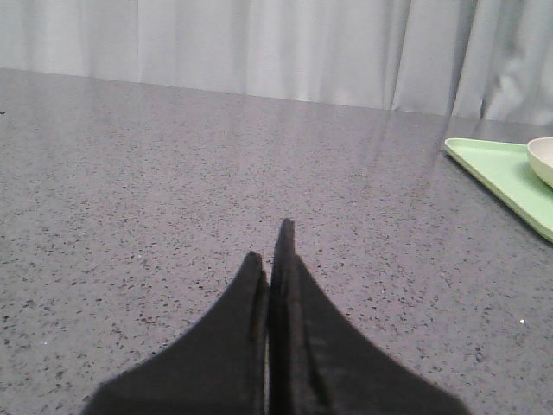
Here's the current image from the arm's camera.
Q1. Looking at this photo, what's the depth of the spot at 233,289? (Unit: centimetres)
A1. 10.0 cm

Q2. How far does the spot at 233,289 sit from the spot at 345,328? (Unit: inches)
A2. 1.2 in

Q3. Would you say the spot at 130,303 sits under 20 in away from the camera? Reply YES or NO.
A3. YES

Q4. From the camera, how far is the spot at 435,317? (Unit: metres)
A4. 0.243 m

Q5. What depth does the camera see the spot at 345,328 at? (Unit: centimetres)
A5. 8.2 cm

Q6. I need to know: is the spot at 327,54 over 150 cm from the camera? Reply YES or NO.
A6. NO

